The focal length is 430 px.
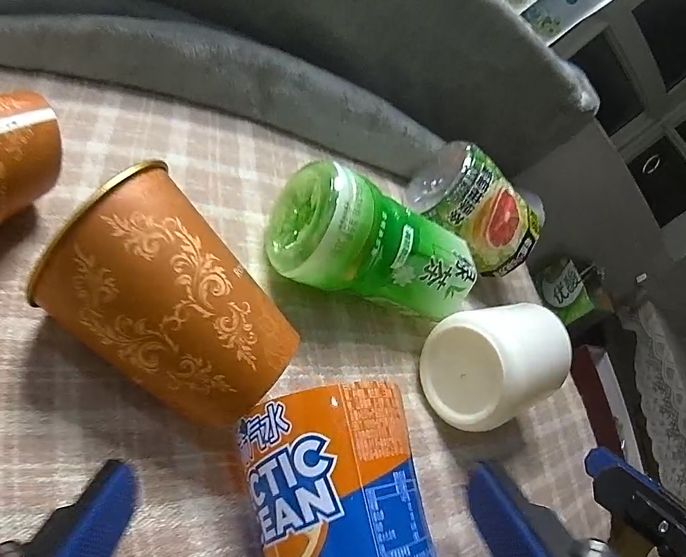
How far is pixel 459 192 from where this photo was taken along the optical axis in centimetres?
30.6

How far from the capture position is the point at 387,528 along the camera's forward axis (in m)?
0.113

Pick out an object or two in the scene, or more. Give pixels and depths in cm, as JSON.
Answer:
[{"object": "blue-and-orange bottle", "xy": [353, 548], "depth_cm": 10.7}]

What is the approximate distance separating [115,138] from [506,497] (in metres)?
0.255

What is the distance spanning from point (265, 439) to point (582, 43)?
159.4cm

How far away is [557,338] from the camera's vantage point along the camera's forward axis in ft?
0.838

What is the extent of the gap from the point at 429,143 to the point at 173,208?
0.287 m

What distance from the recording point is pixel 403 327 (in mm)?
278

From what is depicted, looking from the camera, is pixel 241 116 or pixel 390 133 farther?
pixel 390 133

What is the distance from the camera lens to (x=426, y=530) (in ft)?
0.410

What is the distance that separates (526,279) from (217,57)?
387 millimetres

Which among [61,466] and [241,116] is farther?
[241,116]

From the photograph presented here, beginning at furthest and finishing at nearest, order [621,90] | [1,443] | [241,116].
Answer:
[621,90], [241,116], [1,443]

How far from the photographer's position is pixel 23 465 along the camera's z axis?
0.347 ft

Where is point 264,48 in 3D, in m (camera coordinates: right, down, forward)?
(-0.052, -0.171, 0.277)

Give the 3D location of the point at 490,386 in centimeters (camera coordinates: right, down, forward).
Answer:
(8.1, 5.6, 21.7)

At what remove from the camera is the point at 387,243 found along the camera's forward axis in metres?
0.214

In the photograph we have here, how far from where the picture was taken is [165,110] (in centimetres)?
25.5
